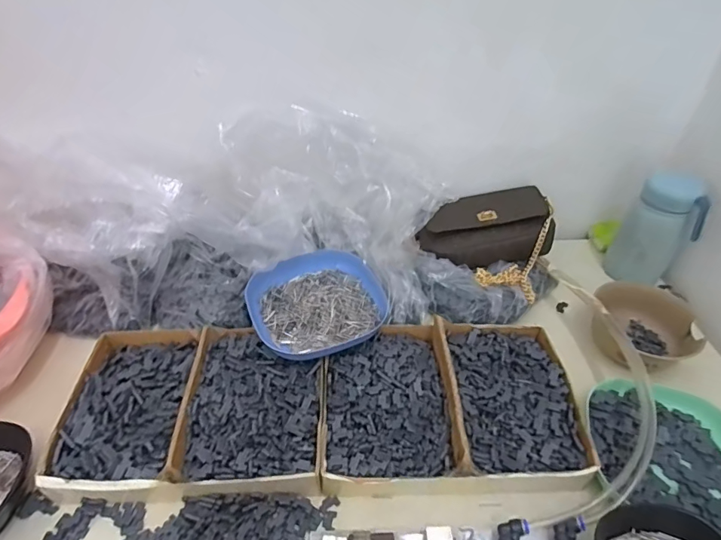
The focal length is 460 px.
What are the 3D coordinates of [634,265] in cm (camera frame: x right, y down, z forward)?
(36.3, -0.5, 61.1)

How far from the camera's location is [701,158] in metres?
0.580

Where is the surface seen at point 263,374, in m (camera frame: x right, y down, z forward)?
(-0.097, 0.104, 0.459)

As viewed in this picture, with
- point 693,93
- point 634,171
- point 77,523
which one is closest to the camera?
point 77,523

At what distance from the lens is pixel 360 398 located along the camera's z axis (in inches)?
17.53

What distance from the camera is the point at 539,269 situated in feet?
1.947

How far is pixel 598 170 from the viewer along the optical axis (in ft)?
2.101

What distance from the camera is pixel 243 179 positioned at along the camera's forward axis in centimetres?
55.8

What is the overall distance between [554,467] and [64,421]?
443 mm

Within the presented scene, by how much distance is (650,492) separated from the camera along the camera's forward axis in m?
0.410

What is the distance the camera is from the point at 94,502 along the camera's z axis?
15.87 inches

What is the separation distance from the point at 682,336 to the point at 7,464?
2.280ft

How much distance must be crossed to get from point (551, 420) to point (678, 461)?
127 millimetres

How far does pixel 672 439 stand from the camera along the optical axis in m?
0.446

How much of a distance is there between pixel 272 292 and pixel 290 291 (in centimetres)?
2.2

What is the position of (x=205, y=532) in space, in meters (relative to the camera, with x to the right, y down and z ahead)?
(-0.129, 0.218, 0.383)

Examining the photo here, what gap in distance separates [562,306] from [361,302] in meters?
0.270

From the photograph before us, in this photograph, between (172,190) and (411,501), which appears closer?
(411,501)

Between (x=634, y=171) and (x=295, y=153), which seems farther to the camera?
(x=634, y=171)

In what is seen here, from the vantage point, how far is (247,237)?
21.73 inches

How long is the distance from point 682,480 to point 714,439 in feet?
0.198

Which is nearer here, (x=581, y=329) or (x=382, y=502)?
(x=382, y=502)

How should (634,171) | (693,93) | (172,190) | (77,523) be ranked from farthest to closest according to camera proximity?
(634,171) → (693,93) → (172,190) → (77,523)
